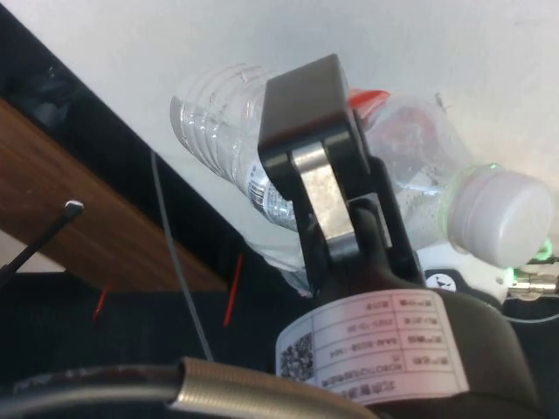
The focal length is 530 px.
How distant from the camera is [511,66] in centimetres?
48.9

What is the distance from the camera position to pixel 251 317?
1153mm

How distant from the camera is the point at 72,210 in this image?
0.959 m

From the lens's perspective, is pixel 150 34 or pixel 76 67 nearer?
pixel 150 34

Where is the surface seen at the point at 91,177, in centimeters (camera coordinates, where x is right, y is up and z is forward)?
(-31.0, 6.7, 87.3)

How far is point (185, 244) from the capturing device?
110.2 cm

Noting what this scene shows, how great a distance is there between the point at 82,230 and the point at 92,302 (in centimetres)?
35.5

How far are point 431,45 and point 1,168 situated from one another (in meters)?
0.740

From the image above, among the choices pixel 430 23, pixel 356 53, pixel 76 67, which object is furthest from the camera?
pixel 76 67

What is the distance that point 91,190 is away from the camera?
0.910 meters

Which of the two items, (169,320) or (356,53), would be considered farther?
(169,320)

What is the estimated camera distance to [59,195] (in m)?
0.950

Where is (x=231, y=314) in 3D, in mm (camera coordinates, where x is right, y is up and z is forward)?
(-109, -213, 1180)

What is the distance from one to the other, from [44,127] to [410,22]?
0.569 meters

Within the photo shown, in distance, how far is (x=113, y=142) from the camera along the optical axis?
0.814 m

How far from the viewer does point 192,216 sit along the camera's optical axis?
1.108m

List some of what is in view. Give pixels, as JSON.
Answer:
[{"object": "white cap", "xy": [500, 216]}]

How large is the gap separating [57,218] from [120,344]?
384 millimetres
